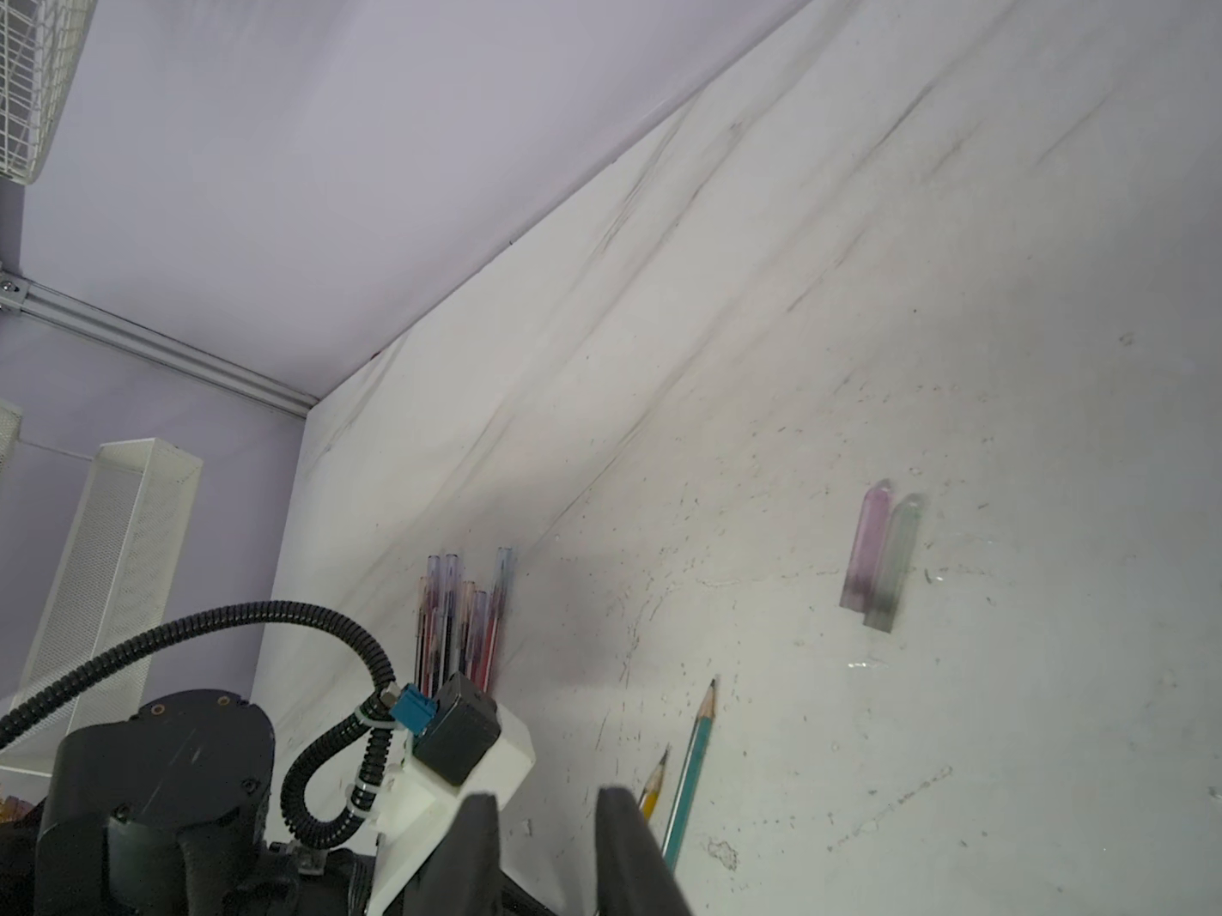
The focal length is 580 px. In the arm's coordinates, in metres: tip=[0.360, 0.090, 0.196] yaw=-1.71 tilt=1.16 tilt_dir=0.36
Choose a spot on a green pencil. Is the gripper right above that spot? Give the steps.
Green pencil: pixel (707, 710)
Where the gripper would land: (918, 820)
Gap right in the image ≈ -0.077 m
Gap up in the image ≈ 0.042 m
Image right, in the arm's axes = (cos(yaw), sin(yaw)) = (cos(-1.71), sin(-1.71)) = (-0.139, -0.990)
Image up, in the arm's axes = (-sin(yaw), cos(yaw)) = (0.990, -0.139)
Move = gap right · image right + gap up · image up = -0.077 · (-0.139, -0.990) + 0.042 · (0.990, -0.139) = (0.052, 0.070) m
Goal = tip + move = (0.360, 0.090) + (0.052, 0.070) = (0.412, 0.160) m
Distance to move = √(0.052² + 0.070²) = 0.087 m
Lined up (within 0.02 m)? 0.087 ≥ 0.02, so no
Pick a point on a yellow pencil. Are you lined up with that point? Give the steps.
Yellow pencil: pixel (655, 781)
Where the gripper would land: (918, 820)
Gap right in the image ≈ -0.113 m
Gap up in the image ≈ 0.013 m
Image right, in the arm's axes = (cos(yaw), sin(yaw)) = (cos(-1.71), sin(-1.71)) = (-0.139, -0.990)
Image up, in the arm's axes = (-sin(yaw), cos(yaw)) = (0.990, -0.139)
Move = gap right · image right + gap up · image up = -0.113 · (-0.139, -0.990) + 0.013 · (0.990, -0.139) = (0.029, 0.110) m
Goal = tip + move = (0.360, 0.090) + (0.029, 0.110) = (0.389, 0.200) m
Distance to move = √(0.029² + 0.110²) = 0.114 m
Lined up (within 0.02 m)? 0.114 ≥ 0.02, so no
